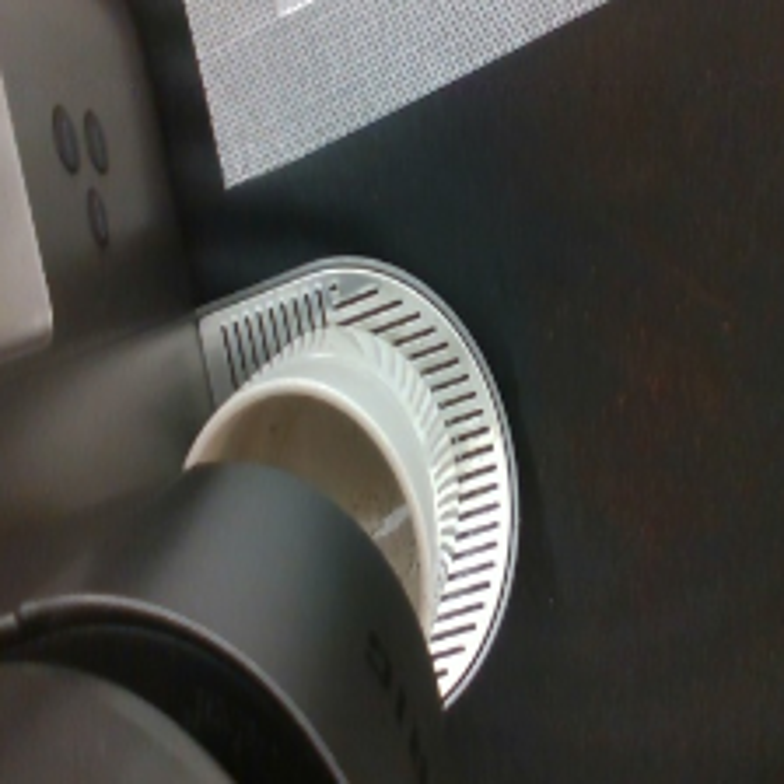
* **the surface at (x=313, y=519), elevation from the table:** 21.5 centimetres
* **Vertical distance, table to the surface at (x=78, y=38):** 7.2 centimetres
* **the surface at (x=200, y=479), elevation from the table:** 21.4 centimetres
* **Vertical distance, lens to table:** 39.4 centimetres
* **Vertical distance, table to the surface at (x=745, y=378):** 0.0 centimetres
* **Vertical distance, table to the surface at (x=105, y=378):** 10.8 centimetres
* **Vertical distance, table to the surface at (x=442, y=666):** 2.2 centimetres
